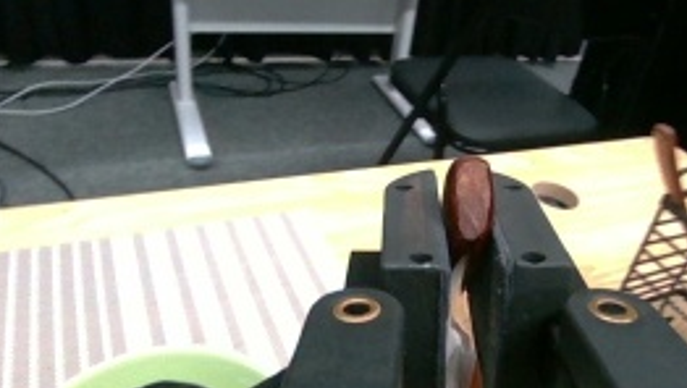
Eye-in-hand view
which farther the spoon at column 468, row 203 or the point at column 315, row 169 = point at column 315, row 169
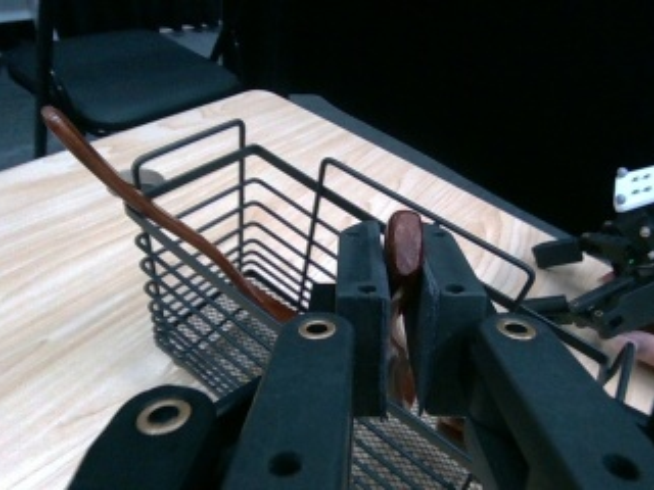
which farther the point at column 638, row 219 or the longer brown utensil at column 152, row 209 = point at column 638, row 219
